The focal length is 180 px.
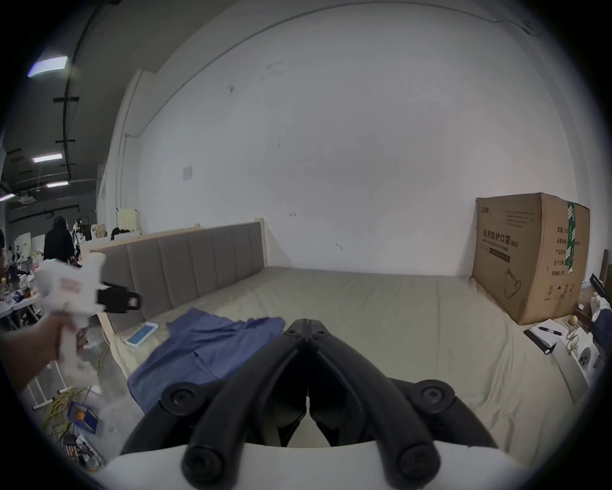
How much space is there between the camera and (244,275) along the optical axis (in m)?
1.175

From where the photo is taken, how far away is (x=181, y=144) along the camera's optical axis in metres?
1.731

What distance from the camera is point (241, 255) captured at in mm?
1147

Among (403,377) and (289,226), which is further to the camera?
(289,226)

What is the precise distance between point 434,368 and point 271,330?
19.81 inches

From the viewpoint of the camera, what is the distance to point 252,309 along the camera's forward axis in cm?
72.4

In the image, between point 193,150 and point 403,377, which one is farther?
point 193,150

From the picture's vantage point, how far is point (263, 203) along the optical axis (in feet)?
4.504

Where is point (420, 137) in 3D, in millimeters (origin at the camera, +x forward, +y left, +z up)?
(845, -708, 670)

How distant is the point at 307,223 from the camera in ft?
4.114

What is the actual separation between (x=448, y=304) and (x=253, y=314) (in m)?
0.835

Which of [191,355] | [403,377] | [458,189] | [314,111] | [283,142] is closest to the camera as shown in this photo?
[403,377]

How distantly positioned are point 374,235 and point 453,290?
0.576 meters

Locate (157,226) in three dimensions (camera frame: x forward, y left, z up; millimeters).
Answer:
(2290, 2407, 314)

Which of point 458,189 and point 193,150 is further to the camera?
point 193,150

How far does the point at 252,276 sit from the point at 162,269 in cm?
60.0

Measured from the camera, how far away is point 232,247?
107.3 cm

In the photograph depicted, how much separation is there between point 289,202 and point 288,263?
0.460m

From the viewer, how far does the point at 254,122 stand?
4.206 ft

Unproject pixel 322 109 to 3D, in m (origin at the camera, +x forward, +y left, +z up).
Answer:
(1.052, -0.118, 0.967)

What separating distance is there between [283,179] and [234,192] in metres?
0.510

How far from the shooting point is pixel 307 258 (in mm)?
1300

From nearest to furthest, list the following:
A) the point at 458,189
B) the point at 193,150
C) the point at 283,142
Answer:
the point at 458,189
the point at 283,142
the point at 193,150
